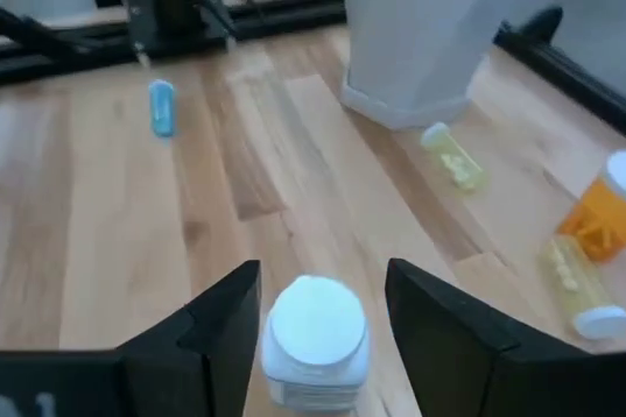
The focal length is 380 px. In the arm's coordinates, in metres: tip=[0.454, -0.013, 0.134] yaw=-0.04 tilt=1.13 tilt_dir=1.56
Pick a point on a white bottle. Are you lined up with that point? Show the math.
White bottle: at (316, 333)
Spot straight below the gripper: (326, 355)
Offset right in the picture ≈ -0.003 m
Offset up in the picture ≈ 0.009 m
Picture right, in the arm's axes = (cos(yaw), sin(yaw)) = (cos(-0.04), sin(-0.04)) = (0.999, -0.040)
Picture up, in the arm's axes = (-sin(yaw), cos(yaw)) = (0.040, 0.999)
Move = offset right × picture right + offset up × picture up = -0.003 × (0.999, -0.040) + 0.009 × (0.040, 0.999) = (-0.003, 0.009) m
New position = tip + move = (0.454, -0.013) + (-0.003, 0.009) = (0.451, -0.004) m
Distance to move = √((-0.003)² + 0.009²) = 0.009 m
Lined up (within 0.02 m)? 0.009 < 0.02, so yes
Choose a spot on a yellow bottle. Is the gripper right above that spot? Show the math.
Yellow bottle: at (451, 156)
Spot straight below the gripper: (326, 355)
Offset right in the picture ≈ 0.122 m
Offset up in the picture ≈ 0.202 m
Picture right, in the arm's axes = (cos(yaw), sin(yaw)) = (cos(-0.04), sin(-0.04)) = (0.999, -0.040)
Picture up, in the arm's axes = (-sin(yaw), cos(yaw)) = (0.040, 0.999)
Move = offset right × picture right + offset up × picture up = 0.122 × (0.999, -0.040) + 0.202 × (0.040, 0.999) = (0.130, 0.197) m
New position = tip + move = (0.454, -0.013) + (0.130, 0.197) = (0.584, 0.184) m
Distance to move = √(0.130² + 0.197²) = 0.236 m
Lined up (within 0.02 m)? 0.236 ≥ 0.02, so no
